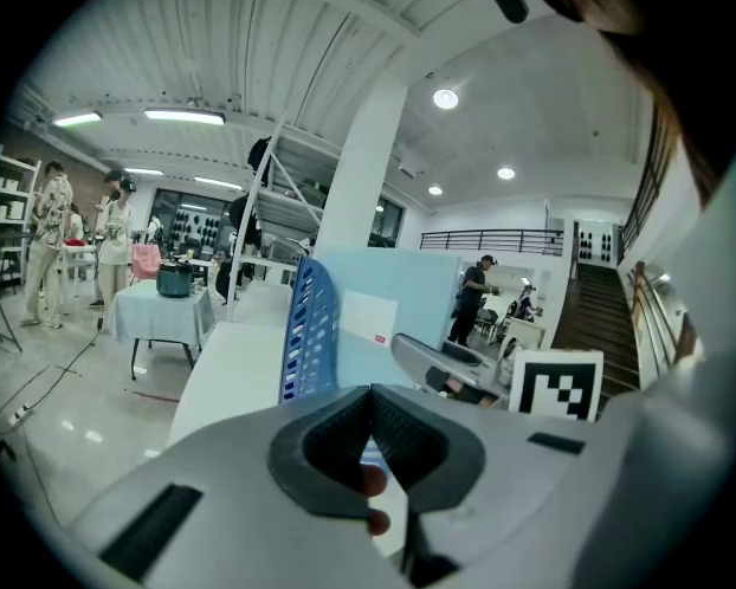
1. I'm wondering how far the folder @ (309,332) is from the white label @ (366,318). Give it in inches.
4.2 in
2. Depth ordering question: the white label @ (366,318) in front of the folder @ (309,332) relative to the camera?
yes
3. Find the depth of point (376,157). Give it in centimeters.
95.1 cm
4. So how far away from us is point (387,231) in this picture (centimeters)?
718.7 cm
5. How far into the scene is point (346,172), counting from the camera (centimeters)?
92.4 cm
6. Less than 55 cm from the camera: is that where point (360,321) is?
yes
